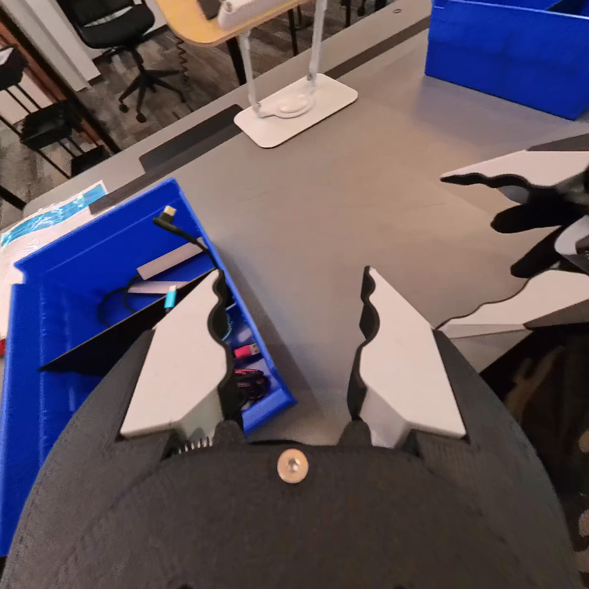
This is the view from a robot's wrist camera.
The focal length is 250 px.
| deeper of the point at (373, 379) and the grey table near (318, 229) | the grey table near (318, 229) |
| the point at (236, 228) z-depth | 0.387 metres |
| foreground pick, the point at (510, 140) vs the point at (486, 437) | the point at (486, 437) |
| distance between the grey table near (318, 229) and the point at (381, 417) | 0.316 metres |
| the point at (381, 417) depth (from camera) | 0.065 metres |
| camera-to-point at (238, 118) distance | 0.529 metres |
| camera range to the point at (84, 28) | 1.840 metres |
